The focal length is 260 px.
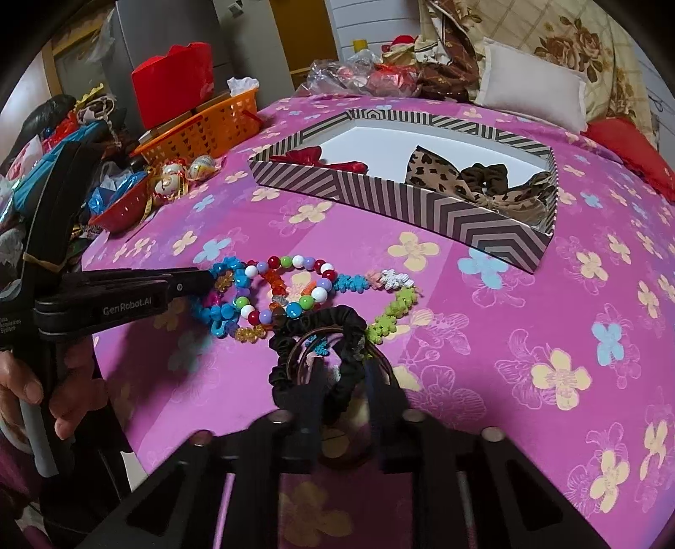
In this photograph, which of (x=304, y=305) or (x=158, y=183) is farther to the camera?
(x=158, y=183)

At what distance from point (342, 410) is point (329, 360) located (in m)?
0.031

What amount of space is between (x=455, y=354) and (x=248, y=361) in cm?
12.2

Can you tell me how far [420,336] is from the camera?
0.142m

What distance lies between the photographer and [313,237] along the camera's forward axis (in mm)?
213

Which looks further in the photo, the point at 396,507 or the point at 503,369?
the point at 503,369

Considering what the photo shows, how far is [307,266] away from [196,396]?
11.9 cm

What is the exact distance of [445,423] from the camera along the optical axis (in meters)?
0.109

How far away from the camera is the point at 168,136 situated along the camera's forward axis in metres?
0.337

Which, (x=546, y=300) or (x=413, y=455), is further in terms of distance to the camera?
(x=546, y=300)

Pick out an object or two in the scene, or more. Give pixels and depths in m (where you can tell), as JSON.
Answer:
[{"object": "striped box", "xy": [422, 203], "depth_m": 0.173}, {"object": "black scrunchie", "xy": [321, 338], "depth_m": 0.141}, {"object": "red bow", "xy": [306, 156], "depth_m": 0.276}, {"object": "red bowl", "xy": [122, 211]}, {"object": "orange basket", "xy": [207, 123], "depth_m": 0.401}]

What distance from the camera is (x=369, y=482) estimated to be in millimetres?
100

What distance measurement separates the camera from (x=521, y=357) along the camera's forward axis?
0.119 metres

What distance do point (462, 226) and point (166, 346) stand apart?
0.241 meters

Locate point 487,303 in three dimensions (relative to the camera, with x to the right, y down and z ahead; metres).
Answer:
(0.093, 0.002, 0.145)

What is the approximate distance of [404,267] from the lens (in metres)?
0.175

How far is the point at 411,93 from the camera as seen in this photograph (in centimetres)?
64.4

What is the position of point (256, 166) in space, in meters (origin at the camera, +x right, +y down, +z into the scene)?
(-0.100, -0.161, 0.272)
